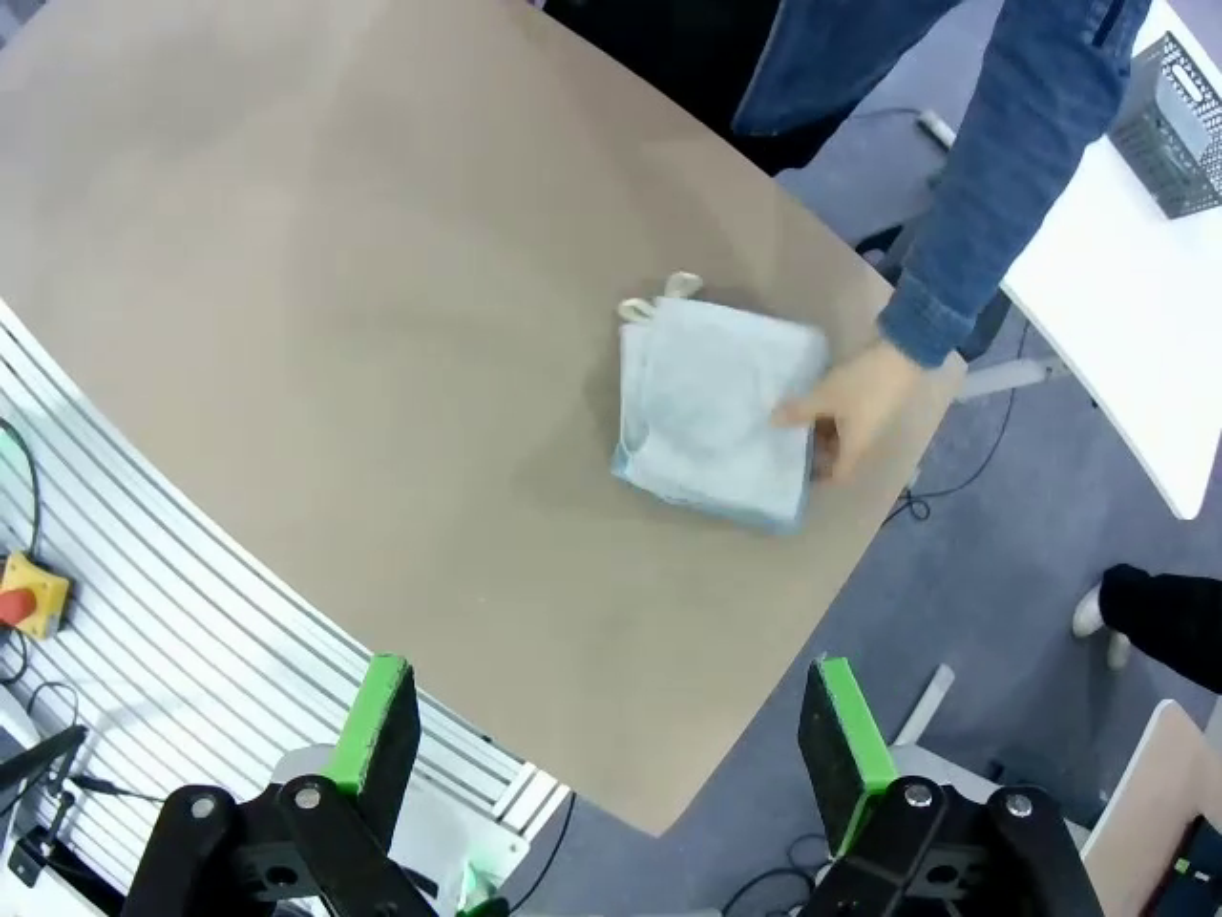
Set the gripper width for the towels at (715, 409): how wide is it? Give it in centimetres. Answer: I'd estimate 17.1 centimetres.
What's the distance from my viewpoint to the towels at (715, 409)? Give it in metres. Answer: Roughly 0.579 metres.
